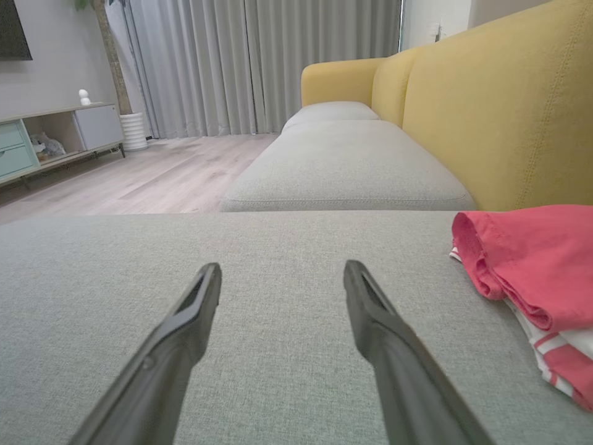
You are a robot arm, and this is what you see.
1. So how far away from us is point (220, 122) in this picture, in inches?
Maybe 146.0 in.
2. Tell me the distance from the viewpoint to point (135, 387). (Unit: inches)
Maybe 2.2 in.
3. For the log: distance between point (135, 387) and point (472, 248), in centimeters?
Somewhere around 29.4 cm.
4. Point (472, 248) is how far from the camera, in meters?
It's about 0.280 m away.
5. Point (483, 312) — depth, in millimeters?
243 mm, roughly.
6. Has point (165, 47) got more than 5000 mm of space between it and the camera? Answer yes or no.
No.
